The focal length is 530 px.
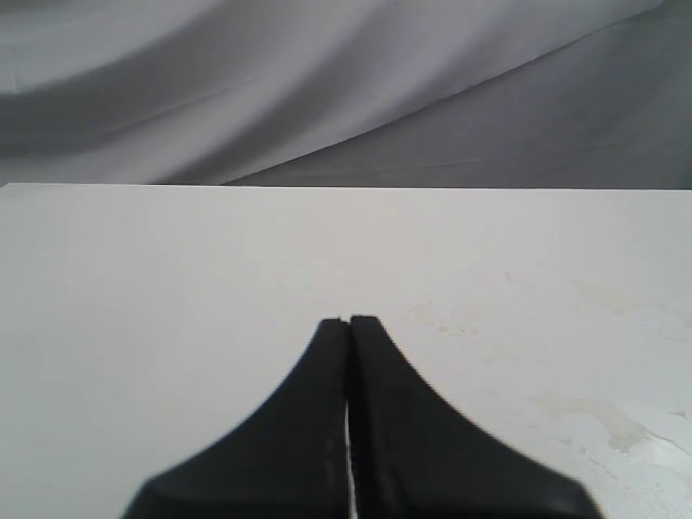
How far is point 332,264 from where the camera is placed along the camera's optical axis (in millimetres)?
526

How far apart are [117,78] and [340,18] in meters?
0.468

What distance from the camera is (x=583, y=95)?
1.128 m

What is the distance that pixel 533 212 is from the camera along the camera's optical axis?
61.8 cm

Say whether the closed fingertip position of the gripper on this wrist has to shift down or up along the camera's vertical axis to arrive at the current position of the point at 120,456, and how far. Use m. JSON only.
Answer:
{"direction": "down", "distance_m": 0.105}

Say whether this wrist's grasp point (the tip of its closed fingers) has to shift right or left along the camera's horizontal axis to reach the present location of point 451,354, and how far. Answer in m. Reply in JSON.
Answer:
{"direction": "right", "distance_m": 0.081}

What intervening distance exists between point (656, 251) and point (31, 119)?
116.4 centimetres

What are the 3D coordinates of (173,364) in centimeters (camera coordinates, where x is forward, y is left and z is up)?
(40.6, 12.9, -9.8)

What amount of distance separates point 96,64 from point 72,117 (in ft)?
0.426

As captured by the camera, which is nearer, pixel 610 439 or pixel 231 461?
pixel 231 461

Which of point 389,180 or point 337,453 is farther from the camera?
point 389,180

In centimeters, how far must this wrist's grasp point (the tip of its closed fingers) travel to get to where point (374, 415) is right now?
4.4

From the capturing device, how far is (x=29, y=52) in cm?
106.8

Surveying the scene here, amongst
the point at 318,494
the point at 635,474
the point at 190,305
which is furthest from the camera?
the point at 190,305

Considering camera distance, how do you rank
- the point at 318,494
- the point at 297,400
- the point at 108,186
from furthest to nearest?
the point at 108,186, the point at 297,400, the point at 318,494

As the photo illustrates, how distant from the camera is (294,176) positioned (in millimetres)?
1202

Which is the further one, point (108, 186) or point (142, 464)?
point (108, 186)

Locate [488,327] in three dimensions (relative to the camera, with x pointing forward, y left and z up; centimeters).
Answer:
(43.6, -11.8, -7.5)

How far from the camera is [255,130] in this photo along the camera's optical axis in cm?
114.9

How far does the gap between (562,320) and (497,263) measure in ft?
0.312

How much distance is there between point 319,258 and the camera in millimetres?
535

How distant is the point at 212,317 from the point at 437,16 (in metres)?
0.833

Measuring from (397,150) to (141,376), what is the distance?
2.875ft

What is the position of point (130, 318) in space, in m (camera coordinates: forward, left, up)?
(0.457, 0.182, -0.071)

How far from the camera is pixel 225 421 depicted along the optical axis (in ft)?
1.168

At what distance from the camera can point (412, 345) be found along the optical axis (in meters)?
0.418

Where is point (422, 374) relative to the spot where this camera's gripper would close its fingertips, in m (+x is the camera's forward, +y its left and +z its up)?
(0.269, -0.055, -0.070)
